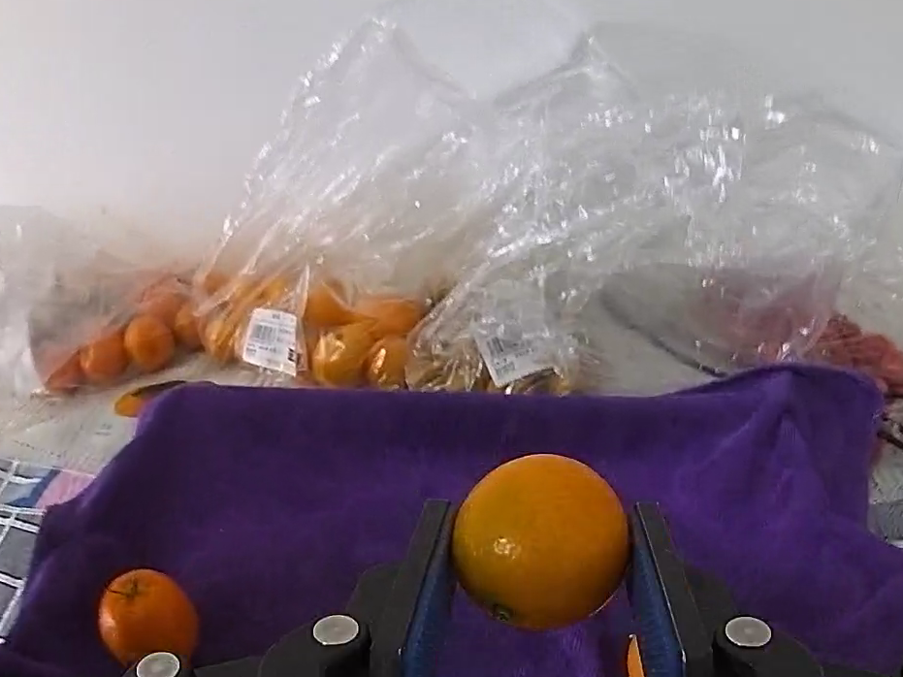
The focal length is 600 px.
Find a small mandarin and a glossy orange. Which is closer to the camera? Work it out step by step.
Small mandarin: at (146, 616), depth ≈ 17.0 cm
Glossy orange: at (540, 537), depth ≈ 10.0 cm
Depths: 10.0 < 17.0
Answer: glossy orange
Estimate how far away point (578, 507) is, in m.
0.104
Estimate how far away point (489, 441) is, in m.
0.285
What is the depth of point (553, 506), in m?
0.103
